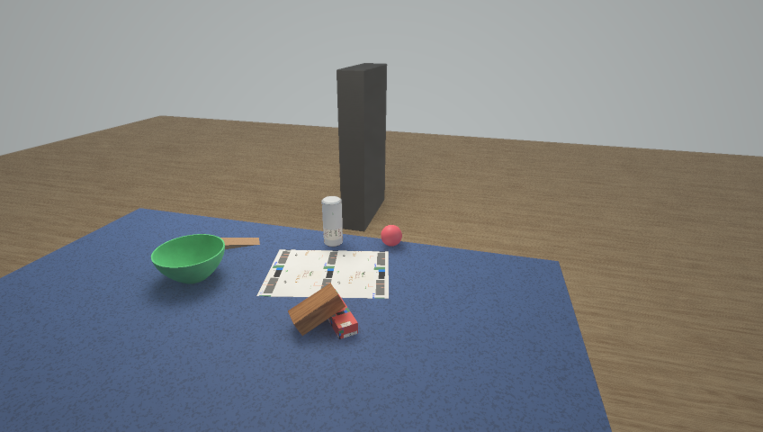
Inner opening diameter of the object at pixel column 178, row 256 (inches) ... 6.0
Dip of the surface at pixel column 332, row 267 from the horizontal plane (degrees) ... 0
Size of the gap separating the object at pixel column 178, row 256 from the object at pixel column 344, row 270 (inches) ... 4.4
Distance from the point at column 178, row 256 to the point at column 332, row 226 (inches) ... 15.2
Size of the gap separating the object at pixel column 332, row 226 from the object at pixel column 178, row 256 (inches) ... 10.1
